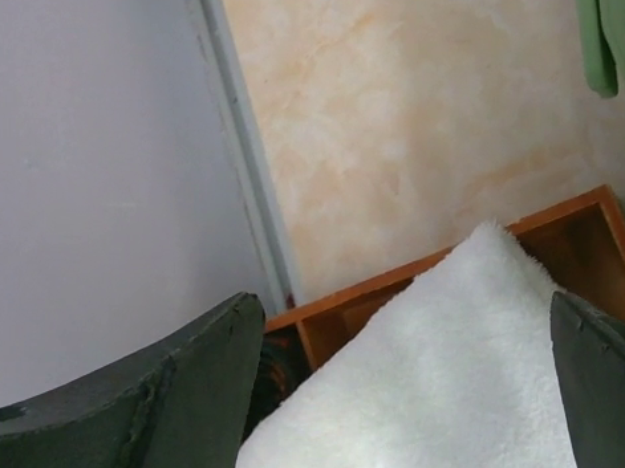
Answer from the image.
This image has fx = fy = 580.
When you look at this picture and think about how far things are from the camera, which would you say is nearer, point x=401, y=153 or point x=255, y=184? point x=401, y=153
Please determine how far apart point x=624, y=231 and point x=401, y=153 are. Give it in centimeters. 14.3 cm
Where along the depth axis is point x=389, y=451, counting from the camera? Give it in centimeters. 22.8 cm
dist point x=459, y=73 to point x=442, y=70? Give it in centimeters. 1.1 cm
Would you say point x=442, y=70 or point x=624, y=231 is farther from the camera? point x=442, y=70
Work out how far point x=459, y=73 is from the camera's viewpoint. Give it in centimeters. 31.8 cm
